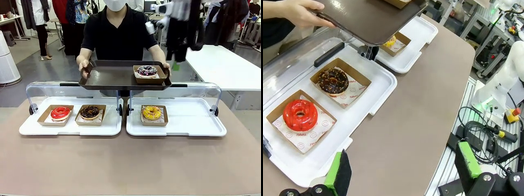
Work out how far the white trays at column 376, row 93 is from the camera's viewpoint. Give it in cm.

~62.0 centimetres

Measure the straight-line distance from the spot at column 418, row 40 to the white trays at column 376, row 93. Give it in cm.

~39.8 centimetres

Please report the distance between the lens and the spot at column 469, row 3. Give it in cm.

~246.0 centimetres

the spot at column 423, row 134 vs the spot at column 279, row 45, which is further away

The spot at column 279, row 45

